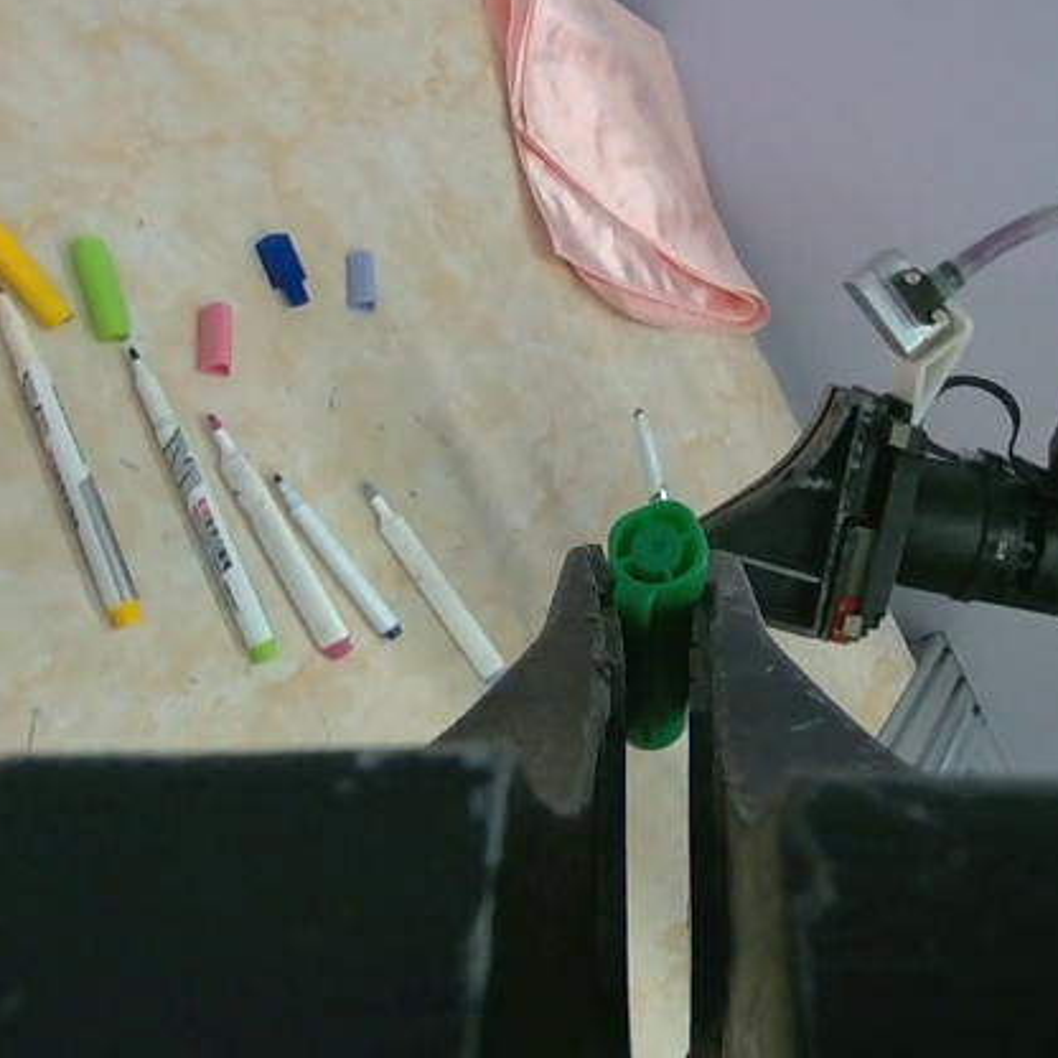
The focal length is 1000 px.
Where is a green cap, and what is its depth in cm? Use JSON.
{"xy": [92, 258], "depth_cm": 38.4}
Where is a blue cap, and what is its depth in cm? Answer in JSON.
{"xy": [283, 270], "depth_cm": 45.5}
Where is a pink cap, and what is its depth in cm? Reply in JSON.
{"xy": [217, 331], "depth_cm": 41.8}
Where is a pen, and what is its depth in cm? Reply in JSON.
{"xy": [80, 497], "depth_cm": 35.0}
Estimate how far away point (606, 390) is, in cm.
62.9
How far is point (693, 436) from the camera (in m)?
0.688
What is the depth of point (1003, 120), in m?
0.734
